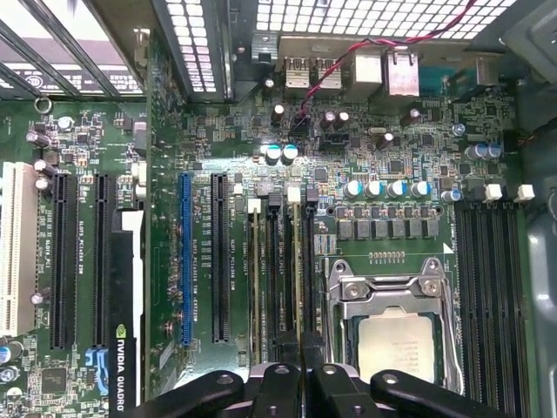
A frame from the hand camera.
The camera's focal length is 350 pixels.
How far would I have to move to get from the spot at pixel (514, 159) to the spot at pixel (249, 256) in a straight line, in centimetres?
17.6 cm
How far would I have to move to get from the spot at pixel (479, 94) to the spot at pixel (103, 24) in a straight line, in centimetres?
20.0 cm
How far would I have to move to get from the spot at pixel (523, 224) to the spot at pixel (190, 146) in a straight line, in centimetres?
20.6 cm
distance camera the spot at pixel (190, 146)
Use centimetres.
19.4 cm
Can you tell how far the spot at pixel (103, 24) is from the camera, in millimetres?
124 mm
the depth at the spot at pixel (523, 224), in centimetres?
20.9 cm
